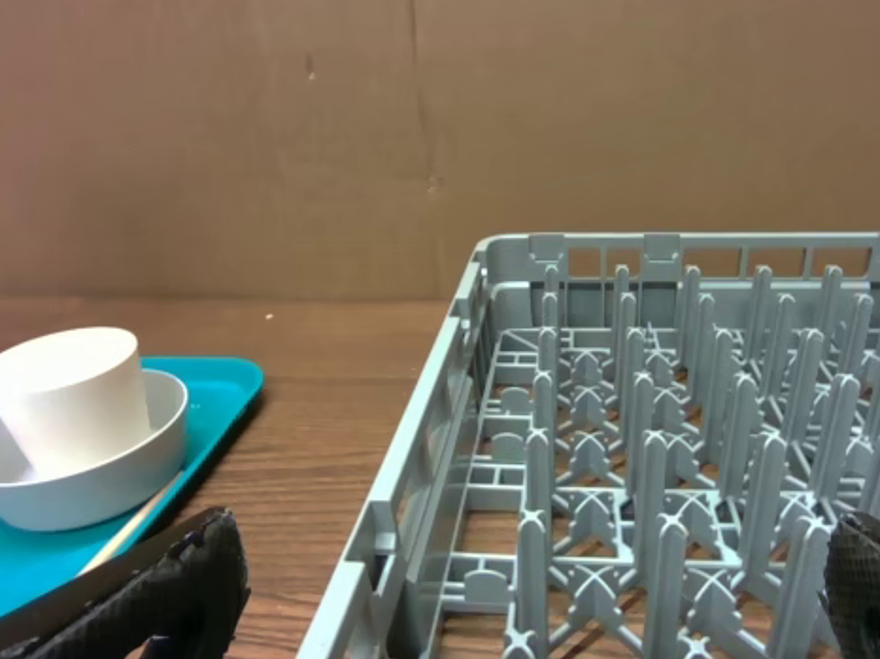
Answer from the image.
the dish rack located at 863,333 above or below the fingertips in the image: above
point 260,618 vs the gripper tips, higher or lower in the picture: lower
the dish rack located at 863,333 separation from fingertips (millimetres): 397
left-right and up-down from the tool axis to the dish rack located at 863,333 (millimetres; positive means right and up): [226, -112]
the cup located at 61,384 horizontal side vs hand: left
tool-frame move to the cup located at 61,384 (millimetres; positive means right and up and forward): [-257, -98, 210]
